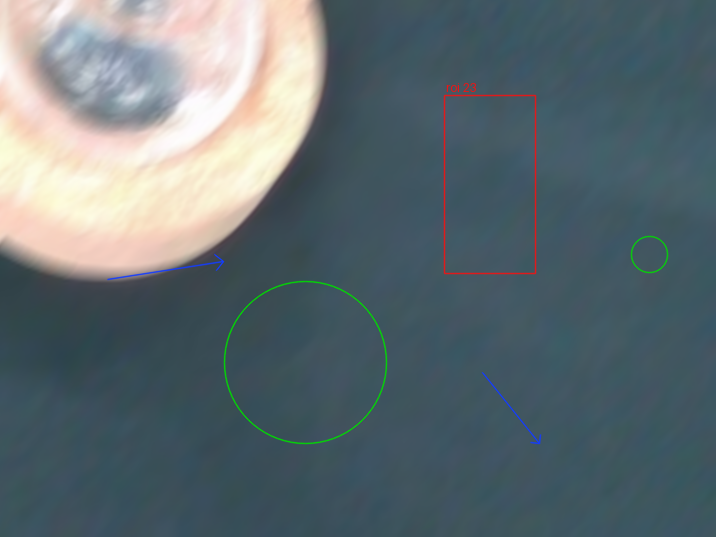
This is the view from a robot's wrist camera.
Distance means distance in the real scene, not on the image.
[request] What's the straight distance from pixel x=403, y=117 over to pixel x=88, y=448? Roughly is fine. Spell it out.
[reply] ten centimetres
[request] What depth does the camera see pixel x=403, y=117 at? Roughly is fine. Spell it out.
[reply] thirty centimetres
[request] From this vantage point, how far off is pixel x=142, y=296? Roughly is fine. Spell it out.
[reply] twenty-eight centimetres
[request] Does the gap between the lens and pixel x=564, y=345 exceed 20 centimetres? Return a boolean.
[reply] true
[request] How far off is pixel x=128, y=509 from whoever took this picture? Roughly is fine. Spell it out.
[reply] twenty-six centimetres
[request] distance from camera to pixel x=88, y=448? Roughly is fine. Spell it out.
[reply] twenty-seven centimetres
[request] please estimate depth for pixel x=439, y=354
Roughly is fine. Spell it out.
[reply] twenty-nine centimetres
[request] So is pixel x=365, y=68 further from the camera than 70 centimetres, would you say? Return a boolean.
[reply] false
